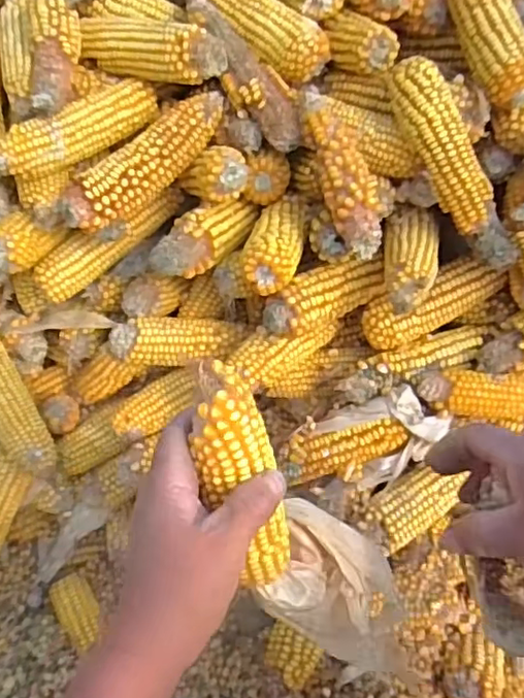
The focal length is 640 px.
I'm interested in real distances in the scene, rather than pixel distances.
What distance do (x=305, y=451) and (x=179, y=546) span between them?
1.043 feet

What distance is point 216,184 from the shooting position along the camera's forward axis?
21.97 inches

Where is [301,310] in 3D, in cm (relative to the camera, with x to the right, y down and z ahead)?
(3.5, -3.3, 56.3)

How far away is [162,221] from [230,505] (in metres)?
0.41

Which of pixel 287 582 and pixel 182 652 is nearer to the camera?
pixel 182 652

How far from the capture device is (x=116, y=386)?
68.5 cm

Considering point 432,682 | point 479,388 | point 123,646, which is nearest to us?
point 123,646

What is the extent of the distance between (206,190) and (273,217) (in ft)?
0.23

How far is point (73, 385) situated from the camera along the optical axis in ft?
2.40

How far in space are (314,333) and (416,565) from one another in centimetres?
25.2

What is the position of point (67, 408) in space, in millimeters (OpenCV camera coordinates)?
(-213, 66, 694)

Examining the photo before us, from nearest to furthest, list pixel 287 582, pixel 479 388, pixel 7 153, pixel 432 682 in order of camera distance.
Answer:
pixel 287 582
pixel 7 153
pixel 479 388
pixel 432 682

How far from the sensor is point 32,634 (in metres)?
0.67

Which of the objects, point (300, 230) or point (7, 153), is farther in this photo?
point (300, 230)

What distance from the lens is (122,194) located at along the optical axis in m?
0.55

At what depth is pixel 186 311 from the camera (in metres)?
0.68

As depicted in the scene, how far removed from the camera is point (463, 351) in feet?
2.01

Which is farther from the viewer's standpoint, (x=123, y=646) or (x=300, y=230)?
(x=300, y=230)

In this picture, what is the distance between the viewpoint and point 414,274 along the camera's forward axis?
21.16 inches

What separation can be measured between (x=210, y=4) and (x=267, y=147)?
0.14 metres

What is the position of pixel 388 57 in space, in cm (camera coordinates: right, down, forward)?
(11.0, -25.6, 56.8)

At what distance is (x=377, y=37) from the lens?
1.856 ft

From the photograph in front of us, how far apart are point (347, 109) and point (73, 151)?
0.25 m
